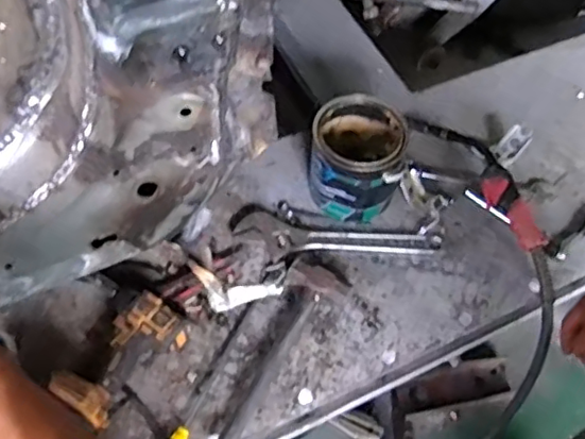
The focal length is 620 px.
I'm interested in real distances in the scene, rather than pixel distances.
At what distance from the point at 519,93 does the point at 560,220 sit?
13.25 inches

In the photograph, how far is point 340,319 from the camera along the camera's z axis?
100.6 cm

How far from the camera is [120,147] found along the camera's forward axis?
20.92 inches

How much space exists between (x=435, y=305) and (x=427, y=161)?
1.174 ft

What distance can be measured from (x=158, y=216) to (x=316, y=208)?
0.53 m

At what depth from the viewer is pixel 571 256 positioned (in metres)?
1.07

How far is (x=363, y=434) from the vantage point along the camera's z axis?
55.71 inches

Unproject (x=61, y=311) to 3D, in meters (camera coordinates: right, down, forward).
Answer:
(-0.370, 0.150, 1.023)

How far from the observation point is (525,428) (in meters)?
1.55

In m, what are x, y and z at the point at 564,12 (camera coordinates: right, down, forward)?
(1.023, -0.774, 2.298)

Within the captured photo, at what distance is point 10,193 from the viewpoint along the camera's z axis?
0.54 metres

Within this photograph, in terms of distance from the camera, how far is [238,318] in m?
1.01

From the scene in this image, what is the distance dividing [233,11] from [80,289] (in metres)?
0.72

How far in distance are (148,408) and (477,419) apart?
0.86m

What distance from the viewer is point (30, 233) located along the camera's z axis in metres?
0.57

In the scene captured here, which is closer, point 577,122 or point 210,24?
point 210,24

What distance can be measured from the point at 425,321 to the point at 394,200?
0.24 meters

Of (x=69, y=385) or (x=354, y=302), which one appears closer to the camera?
(x=69, y=385)

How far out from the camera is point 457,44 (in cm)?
218.9

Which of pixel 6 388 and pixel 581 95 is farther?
pixel 581 95

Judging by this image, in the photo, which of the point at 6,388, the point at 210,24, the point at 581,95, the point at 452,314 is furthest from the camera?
the point at 581,95

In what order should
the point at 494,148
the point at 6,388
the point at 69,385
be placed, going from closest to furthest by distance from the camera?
the point at 6,388, the point at 69,385, the point at 494,148

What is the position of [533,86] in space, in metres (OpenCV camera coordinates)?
(0.533, -0.291, 1.347)
